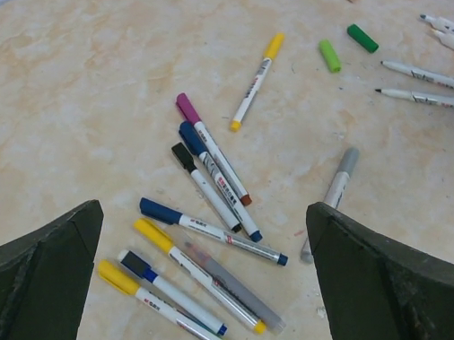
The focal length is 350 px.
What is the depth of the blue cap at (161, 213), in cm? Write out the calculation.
Actual size ≈ 3.9 cm
Edge pixels: (139, 204), (178, 220)
Apparent size = √((178 - 139)² + (220 - 204)²) = 42 px
Distance = focal length × actual size / apparent size = 350 × 3.9 / 42 = 32.5 cm
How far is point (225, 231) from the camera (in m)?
0.31
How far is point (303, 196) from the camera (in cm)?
33.1
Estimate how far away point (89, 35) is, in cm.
43.9
